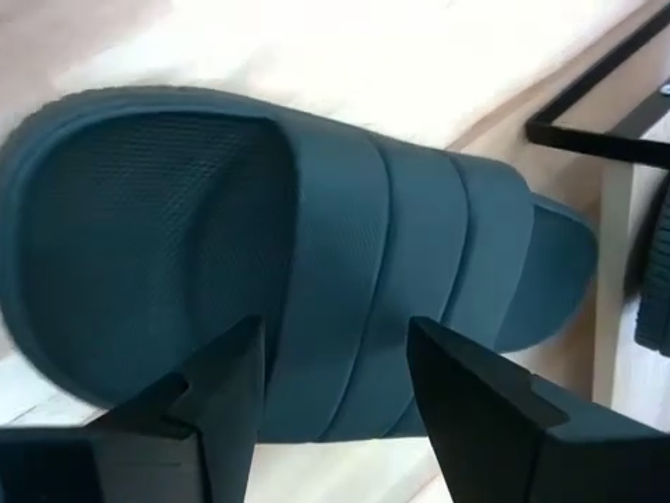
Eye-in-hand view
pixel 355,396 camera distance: 0.13m
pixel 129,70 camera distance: 0.12m
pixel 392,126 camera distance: 0.18m
